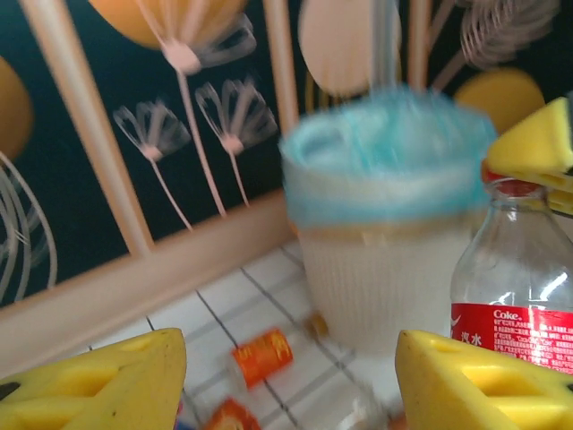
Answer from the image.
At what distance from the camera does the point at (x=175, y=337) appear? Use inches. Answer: Maybe 3 in.
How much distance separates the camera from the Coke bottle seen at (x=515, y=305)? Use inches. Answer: It's about 6 in away.
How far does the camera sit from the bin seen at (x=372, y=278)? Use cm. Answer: It's about 42 cm away.
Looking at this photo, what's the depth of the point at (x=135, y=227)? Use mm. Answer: That's 617 mm.
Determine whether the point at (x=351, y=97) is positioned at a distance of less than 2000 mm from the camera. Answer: Yep.
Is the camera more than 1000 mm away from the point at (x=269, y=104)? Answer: Nope.
